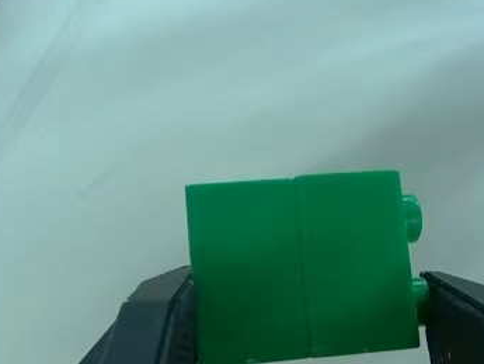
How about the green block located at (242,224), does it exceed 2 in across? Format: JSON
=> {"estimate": false}
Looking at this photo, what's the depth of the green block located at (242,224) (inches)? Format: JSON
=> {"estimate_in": 3.9}
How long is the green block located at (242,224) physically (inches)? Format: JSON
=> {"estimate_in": 1.2}
